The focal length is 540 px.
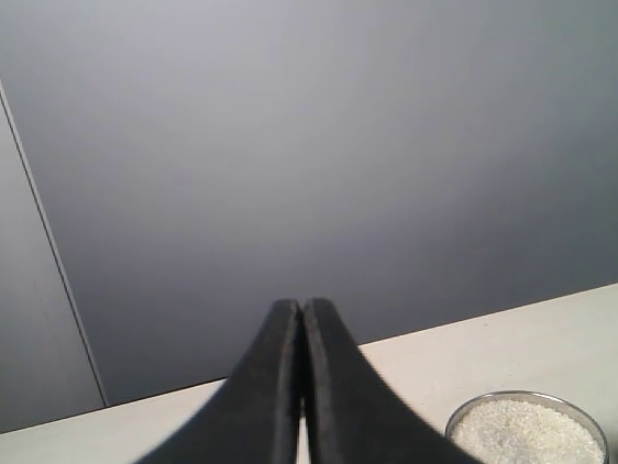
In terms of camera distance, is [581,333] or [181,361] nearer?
[581,333]

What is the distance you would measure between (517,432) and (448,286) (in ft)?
1.908

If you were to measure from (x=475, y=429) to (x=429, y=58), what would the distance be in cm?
62.8

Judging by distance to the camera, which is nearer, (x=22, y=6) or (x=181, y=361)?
(x=22, y=6)

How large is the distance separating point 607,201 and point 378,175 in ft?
1.579

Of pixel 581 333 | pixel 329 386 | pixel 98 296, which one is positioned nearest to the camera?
pixel 329 386

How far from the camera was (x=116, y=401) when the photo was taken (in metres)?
1.066

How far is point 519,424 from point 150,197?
664mm

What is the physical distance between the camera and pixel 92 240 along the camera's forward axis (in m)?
0.944

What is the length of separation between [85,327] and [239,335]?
0.929 ft

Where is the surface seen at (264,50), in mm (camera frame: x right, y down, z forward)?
(-74, -301, 877)

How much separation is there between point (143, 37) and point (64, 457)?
0.613 meters

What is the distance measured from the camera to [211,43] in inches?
33.81

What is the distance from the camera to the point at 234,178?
949mm

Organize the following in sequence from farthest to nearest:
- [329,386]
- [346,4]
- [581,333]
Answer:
[346,4]
[581,333]
[329,386]

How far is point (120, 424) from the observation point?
763 millimetres

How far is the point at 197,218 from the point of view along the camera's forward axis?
96.4 centimetres

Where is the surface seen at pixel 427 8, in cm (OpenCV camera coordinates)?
(19.9, -37.8, 90.1)

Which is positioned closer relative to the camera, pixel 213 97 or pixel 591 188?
pixel 213 97

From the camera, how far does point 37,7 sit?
31.38 inches

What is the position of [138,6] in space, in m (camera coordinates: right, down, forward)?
(-0.266, -0.351, 0.820)

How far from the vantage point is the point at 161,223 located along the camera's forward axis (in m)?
0.955

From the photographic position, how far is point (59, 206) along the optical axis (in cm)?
91.3
